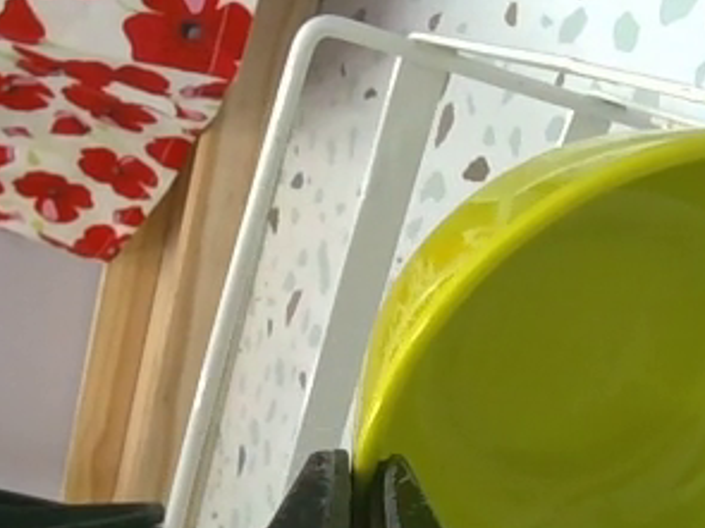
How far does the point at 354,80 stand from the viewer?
0.536m

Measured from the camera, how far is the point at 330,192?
54.2cm

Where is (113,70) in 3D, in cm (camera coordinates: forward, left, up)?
(48.3, 11.9, 9.6)

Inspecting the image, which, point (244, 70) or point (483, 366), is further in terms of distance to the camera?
point (244, 70)

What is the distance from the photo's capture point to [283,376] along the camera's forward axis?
1.863 feet

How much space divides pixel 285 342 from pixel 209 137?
0.137 m

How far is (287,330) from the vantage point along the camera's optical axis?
570 mm

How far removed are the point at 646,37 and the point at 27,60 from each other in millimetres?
365

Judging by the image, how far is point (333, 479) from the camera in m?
0.122

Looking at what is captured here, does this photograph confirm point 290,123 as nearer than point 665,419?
No

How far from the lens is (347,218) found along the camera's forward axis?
1.694 feet

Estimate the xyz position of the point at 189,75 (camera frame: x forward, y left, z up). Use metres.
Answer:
(0.476, 0.080, 0.092)

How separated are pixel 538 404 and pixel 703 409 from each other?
0.035m

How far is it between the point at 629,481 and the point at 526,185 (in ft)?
0.265

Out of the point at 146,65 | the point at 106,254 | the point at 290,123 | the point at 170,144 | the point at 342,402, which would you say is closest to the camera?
the point at 290,123

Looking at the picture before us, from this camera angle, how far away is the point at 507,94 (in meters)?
0.396

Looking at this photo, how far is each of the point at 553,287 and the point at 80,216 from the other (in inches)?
24.91

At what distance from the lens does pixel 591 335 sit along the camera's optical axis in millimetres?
181

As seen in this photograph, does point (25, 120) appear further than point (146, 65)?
Yes

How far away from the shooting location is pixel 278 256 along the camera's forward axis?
0.604 m

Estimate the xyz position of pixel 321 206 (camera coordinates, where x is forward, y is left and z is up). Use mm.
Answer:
(554, 18, 32)

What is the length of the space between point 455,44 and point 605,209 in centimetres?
6.8

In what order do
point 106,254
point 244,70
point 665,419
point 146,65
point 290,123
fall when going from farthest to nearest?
1. point 106,254
2. point 244,70
3. point 146,65
4. point 290,123
5. point 665,419
